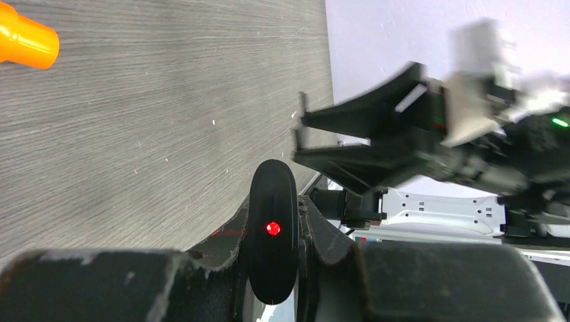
The surface at x=360, y=85 is more remote from the camera than the surface at x=335, y=172 by 504 millimetres.
Seen from the camera, the surface at x=36, y=298 lies at a depth of 30 millimetres.
Comparing the surface at x=479, y=160 and the surface at x=378, y=82, the more distant object is the surface at x=378, y=82.
The estimated depth of the surface at x=279, y=261 from the camera is 86 millimetres.
